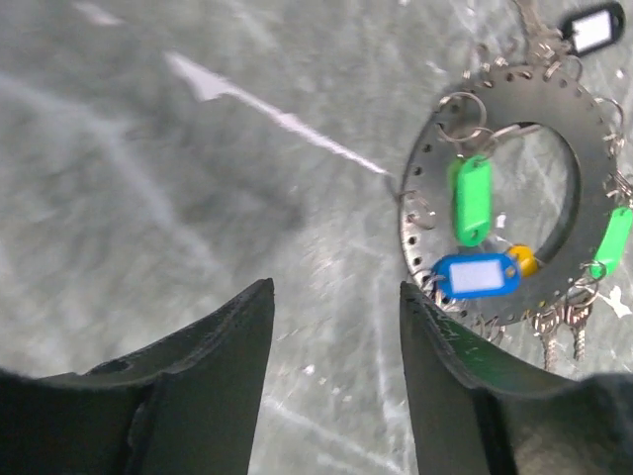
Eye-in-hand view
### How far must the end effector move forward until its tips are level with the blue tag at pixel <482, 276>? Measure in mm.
45

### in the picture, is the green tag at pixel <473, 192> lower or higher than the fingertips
higher

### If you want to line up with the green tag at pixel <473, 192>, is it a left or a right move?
right

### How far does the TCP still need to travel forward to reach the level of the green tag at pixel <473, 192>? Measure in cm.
7.2

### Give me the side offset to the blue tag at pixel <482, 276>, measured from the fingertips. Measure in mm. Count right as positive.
72

